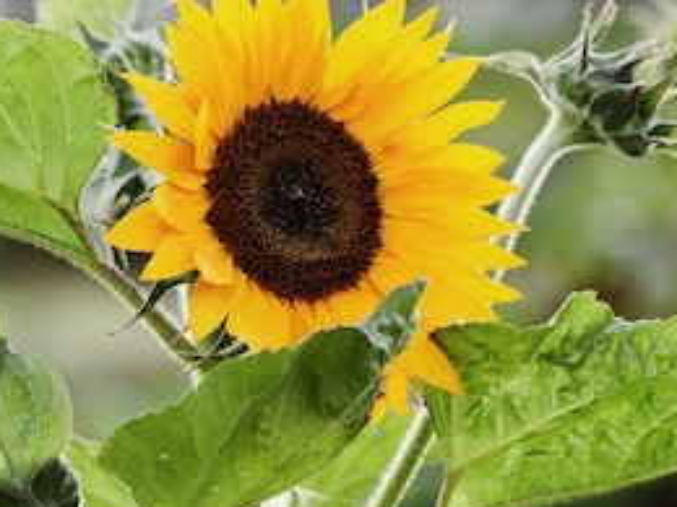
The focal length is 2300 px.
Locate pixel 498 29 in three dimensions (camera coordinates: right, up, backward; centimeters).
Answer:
(97, 136, -1396)

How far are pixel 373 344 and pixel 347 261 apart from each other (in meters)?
0.10

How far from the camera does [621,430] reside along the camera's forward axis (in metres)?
0.57

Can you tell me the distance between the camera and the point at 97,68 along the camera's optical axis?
55 cm

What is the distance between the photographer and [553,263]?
6.76 metres

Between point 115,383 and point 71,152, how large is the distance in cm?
702

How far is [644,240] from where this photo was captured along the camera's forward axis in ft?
19.5

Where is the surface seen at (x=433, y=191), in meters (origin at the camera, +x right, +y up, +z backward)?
(0.02, 0.02, -0.59)

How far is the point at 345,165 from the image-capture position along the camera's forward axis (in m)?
0.61

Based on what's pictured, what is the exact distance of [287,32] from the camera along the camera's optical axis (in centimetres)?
59

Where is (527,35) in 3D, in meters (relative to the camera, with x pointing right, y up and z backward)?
(1.10, 1.28, -13.42)

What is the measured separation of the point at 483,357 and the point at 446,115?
2.7 inches

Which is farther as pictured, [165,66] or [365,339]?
[165,66]

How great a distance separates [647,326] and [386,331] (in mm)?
80

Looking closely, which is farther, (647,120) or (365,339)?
(647,120)

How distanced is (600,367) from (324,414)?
3.3 inches

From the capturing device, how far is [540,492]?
59 centimetres

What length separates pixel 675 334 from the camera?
55 cm

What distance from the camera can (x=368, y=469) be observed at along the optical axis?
0.69 metres

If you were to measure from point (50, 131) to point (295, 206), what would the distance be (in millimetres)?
68

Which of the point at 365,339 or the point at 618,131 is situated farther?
the point at 618,131
